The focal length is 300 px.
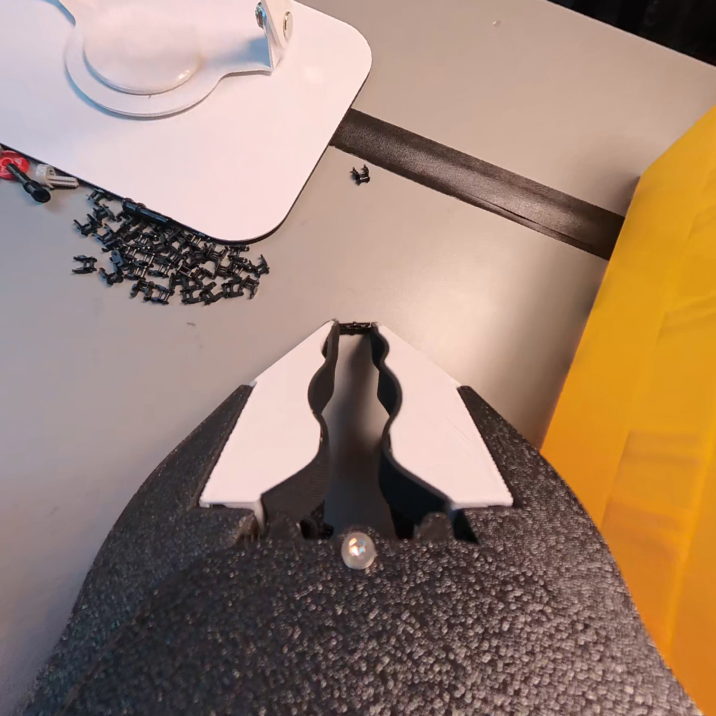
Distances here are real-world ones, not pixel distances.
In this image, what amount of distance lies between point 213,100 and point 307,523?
23.2 centimetres

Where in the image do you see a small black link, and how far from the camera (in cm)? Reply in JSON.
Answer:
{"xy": [355, 326], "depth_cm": 15.4}

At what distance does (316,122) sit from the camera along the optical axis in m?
0.174

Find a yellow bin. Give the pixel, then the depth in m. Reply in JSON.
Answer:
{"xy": [640, 349], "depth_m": 0.103}

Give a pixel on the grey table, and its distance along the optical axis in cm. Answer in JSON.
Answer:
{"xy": [445, 271], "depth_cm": 16.5}

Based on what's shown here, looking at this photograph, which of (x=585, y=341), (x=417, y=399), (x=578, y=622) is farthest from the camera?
(x=585, y=341)

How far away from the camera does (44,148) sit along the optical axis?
0.522ft

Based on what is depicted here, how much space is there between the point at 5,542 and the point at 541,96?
36.9cm

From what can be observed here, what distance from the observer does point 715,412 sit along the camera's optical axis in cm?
7.1

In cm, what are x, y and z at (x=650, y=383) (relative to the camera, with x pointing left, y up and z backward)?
(-9.0, -0.8, -9.2)

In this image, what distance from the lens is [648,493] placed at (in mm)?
79

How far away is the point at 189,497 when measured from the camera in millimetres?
64

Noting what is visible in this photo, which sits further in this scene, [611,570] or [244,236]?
[244,236]

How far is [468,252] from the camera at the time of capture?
16.8cm

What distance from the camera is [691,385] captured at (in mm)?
79

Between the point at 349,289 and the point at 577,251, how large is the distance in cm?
13.4

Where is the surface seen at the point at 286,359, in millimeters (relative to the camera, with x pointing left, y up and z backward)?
(26, 0, -109)

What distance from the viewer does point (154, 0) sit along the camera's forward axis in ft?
0.574

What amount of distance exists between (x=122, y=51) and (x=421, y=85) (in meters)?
0.171

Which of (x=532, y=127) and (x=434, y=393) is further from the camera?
(x=532, y=127)
